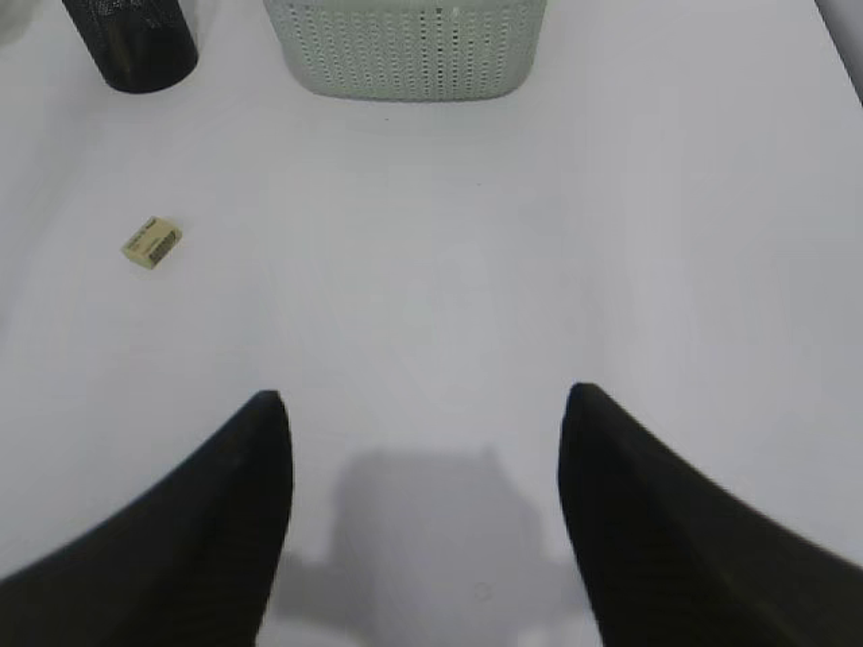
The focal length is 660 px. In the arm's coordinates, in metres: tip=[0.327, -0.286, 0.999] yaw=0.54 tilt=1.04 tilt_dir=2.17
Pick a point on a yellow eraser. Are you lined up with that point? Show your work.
Yellow eraser: pixel (159, 235)
Going straight down, the gripper lands at: (467, 634)
Error right in the picture ≈ -0.188 m
Error up in the picture ≈ 0.237 m
Picture right, in the arm's axes = (cos(yaw), sin(yaw)) = (cos(0.54), sin(0.54)) = (0.858, 0.514)
Picture up, in the arm's axes = (-sin(yaw), cos(yaw)) = (-0.514, 0.858)
Move = error right × picture right + error up × picture up = -0.188 × (0.858, 0.514) + 0.237 × (-0.514, 0.858) = (-0.283, 0.107) m
New position = tip + move = (0.327, -0.286) + (-0.283, 0.107) = (0.044, -0.179) m
Length of the move = √((-0.283)² + 0.107²) = 0.303 m
Lined up (within 0.02 m)? 0.303 ≥ 0.02, so no
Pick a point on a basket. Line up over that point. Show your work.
Basket: pixel (391, 50)
Going straight down, the gripper lands at: (467, 634)
Error right in the picture ≈ -0.036 m
Error up in the picture ≈ 0.374 m
Picture right, in the arm's axes = (cos(yaw), sin(yaw)) = (cos(0.54), sin(0.54)) = (0.858, 0.514)
Picture up, in the arm's axes = (-sin(yaw), cos(yaw)) = (-0.514, 0.858)
Move = error right × picture right + error up × picture up = -0.036 × (0.858, 0.514) + 0.374 × (-0.514, 0.858) = (-0.223, 0.302) m
New position = tip + move = (0.327, -0.286) + (-0.223, 0.302) = (0.104, 0.016) m
Length of the move = √((-0.223)² + 0.302²) = 0.375 m
Lined up to begin with (within 0.02 m)? 0.375 ≥ 0.02, so no
